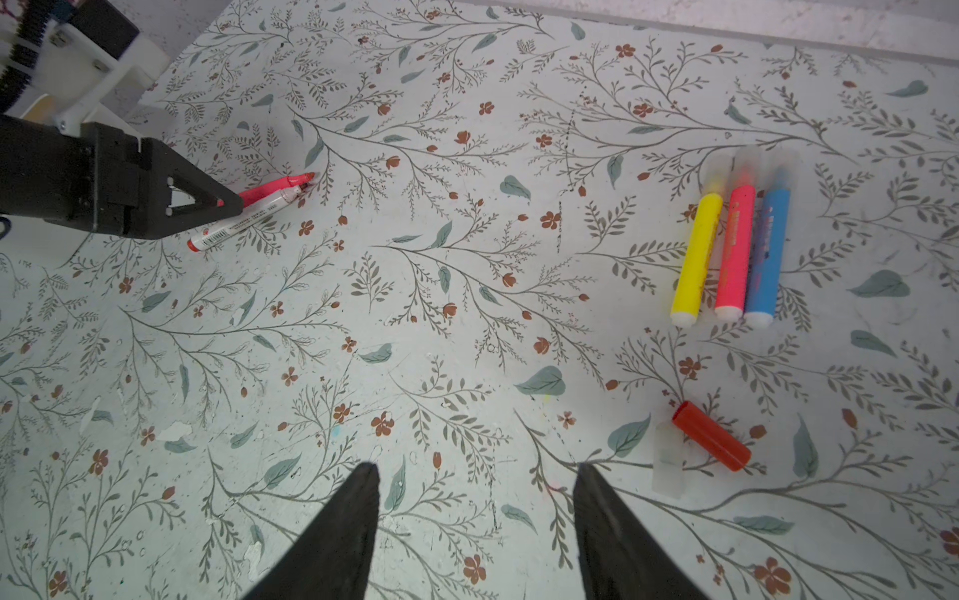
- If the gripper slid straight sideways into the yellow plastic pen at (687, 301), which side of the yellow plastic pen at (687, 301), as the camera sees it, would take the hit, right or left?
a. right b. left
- b
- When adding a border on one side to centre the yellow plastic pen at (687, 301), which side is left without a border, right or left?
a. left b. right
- a
